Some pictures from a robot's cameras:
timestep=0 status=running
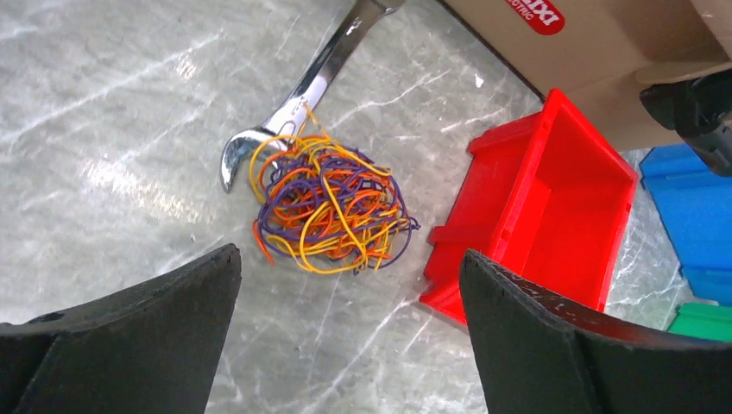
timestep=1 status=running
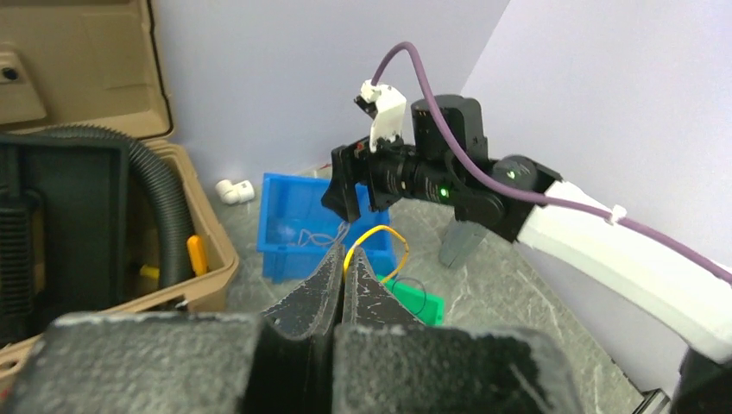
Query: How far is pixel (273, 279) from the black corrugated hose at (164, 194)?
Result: Roughly 0.222 m
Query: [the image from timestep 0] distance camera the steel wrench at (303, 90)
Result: Roughly 0.263 m
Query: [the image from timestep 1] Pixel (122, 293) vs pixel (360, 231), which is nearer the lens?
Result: Pixel (122, 293)
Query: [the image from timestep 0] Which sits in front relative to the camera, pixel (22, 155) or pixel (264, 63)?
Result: Pixel (22, 155)
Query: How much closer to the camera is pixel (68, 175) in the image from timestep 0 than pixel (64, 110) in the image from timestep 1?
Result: 0.258 m
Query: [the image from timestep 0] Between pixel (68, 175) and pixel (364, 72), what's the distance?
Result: Roughly 0.205 m
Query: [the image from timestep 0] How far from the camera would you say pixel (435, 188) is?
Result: Roughly 0.313 m
